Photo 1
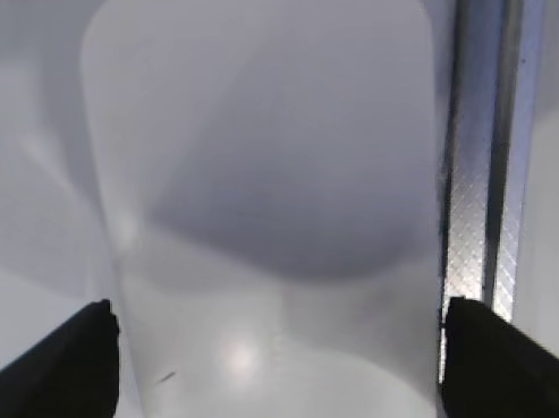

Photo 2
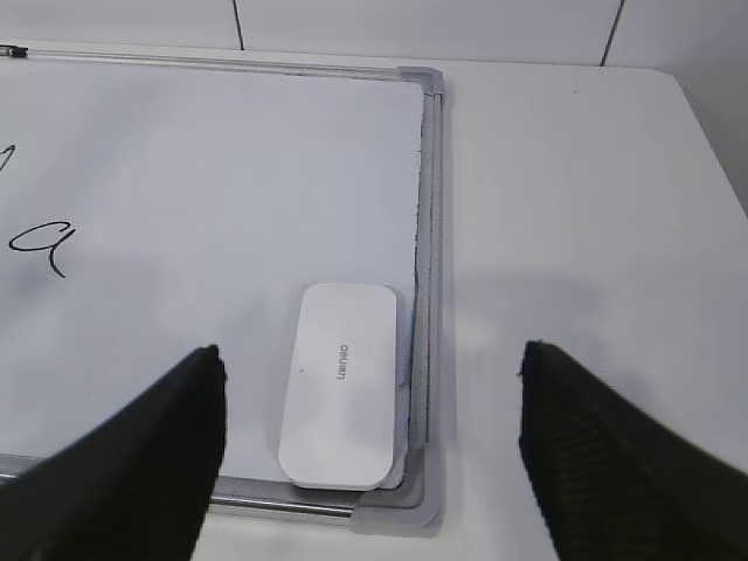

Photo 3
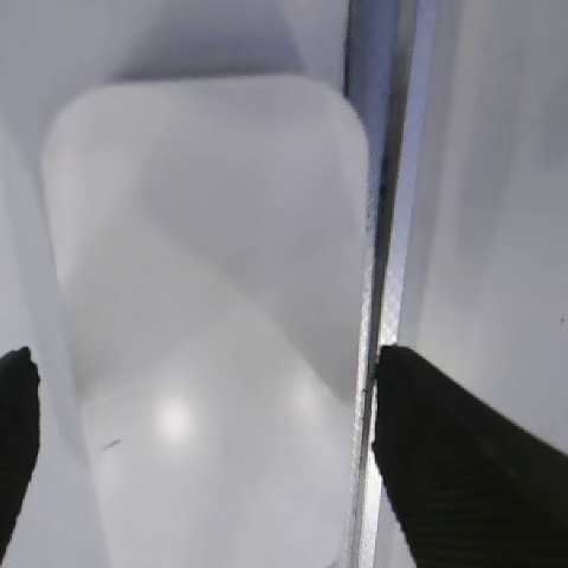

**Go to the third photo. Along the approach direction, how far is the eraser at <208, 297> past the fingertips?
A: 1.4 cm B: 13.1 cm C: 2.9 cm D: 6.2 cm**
A

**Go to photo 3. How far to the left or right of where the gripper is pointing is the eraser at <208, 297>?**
right 0.1 cm

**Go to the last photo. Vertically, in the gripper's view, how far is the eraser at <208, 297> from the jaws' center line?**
up 1.3 cm

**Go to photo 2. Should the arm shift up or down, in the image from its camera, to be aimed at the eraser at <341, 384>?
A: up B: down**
B

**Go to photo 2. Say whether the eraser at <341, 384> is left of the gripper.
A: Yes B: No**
A

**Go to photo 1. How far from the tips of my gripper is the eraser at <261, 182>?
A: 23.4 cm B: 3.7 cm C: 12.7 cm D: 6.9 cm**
B

